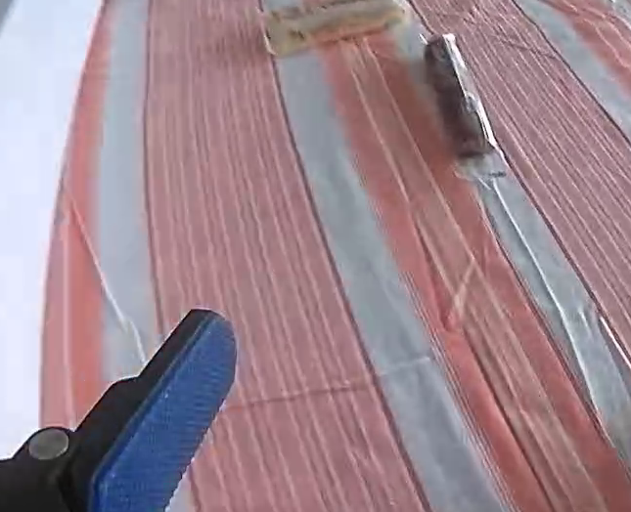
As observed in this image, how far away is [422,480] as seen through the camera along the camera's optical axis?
0.204m

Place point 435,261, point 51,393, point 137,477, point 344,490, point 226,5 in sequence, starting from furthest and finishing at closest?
point 226,5 → point 435,261 → point 51,393 → point 344,490 → point 137,477

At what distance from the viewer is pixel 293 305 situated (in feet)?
0.814

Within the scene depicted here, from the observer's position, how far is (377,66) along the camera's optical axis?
1.111 feet

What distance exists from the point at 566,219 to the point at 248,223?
0.490 ft

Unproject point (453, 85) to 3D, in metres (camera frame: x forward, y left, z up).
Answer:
(0.325, -0.077, 0.096)

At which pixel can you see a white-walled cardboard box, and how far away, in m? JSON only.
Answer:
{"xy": [2, 101], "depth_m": 0.210}

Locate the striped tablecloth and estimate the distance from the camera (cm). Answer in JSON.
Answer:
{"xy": [560, 159], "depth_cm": 29.4}

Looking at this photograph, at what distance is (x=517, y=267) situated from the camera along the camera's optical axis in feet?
0.837

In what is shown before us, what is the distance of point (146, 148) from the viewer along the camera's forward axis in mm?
301

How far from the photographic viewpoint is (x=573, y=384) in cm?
22.1

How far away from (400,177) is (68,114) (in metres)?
0.185

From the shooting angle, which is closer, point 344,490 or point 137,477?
point 137,477

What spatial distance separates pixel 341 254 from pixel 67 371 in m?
0.129

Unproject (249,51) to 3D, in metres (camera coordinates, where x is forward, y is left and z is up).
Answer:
(0.348, 0.043, 0.120)

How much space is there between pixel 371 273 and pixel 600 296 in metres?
0.101

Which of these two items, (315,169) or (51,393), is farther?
(315,169)

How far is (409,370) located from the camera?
0.229m

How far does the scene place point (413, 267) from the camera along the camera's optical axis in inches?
10.12
